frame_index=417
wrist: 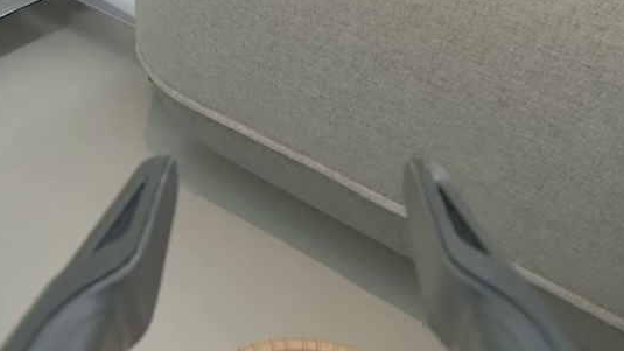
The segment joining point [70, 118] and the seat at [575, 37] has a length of 50.7 centimeters.
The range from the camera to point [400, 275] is 53.3 centimeters.
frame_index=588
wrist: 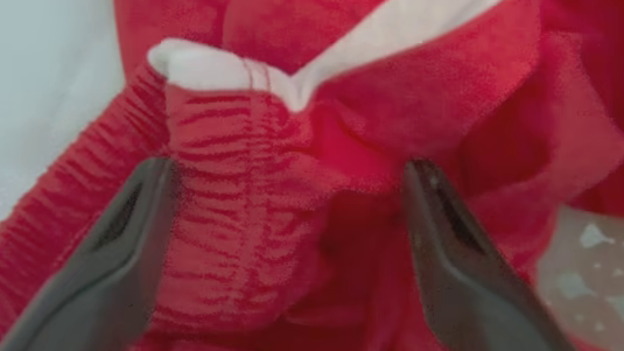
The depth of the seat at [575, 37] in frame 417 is 30.2 centimeters.
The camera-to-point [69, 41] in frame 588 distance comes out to 14.5 centimeters.
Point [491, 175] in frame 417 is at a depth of 36.2 centimeters.
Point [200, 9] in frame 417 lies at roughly 40.8 centimeters from the camera.
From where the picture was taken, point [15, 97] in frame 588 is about 14.4 centimeters away.
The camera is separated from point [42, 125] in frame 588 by 14.6 centimeters.
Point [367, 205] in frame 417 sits 43.2 centimeters from the camera.
